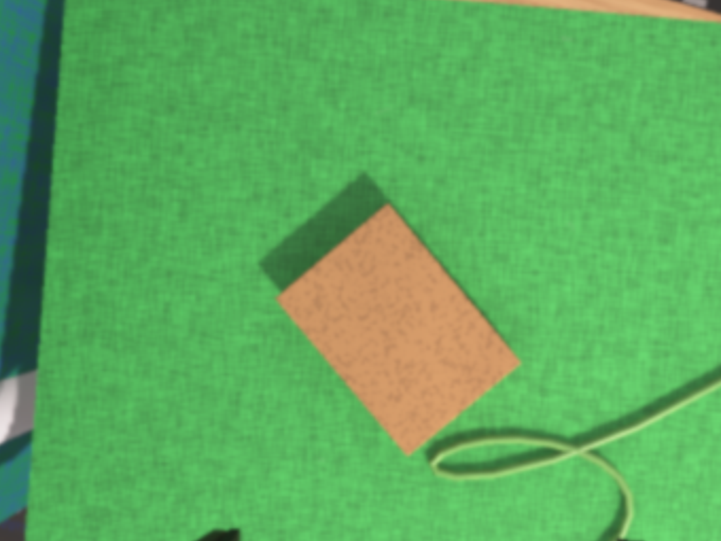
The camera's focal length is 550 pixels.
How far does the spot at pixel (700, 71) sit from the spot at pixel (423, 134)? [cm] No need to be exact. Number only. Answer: 20
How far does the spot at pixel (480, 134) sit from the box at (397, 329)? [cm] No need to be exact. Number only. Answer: 15
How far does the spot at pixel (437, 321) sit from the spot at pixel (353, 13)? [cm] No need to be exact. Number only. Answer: 23
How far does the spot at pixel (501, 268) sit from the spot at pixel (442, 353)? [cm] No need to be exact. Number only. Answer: 8
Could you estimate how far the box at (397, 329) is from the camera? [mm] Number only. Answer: 377
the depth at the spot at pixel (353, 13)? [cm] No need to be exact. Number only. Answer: 40
